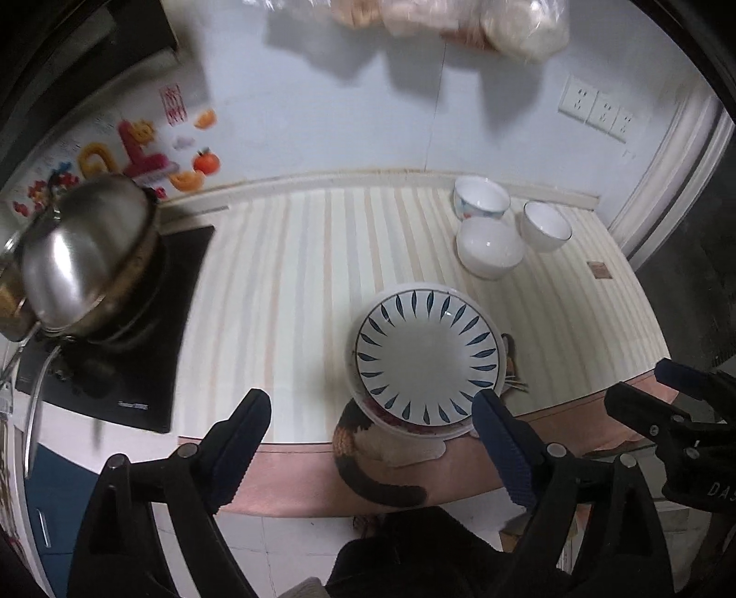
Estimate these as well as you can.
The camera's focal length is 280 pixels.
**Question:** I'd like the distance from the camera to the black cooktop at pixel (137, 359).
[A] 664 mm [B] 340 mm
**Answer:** B

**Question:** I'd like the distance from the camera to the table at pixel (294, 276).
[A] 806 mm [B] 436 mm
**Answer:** B

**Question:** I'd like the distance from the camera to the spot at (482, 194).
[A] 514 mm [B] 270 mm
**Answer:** A

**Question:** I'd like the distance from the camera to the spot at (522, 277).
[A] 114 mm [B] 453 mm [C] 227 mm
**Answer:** B

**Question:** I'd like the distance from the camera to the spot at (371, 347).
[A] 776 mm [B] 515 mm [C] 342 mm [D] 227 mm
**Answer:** C

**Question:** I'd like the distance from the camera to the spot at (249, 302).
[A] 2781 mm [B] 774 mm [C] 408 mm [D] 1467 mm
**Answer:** C

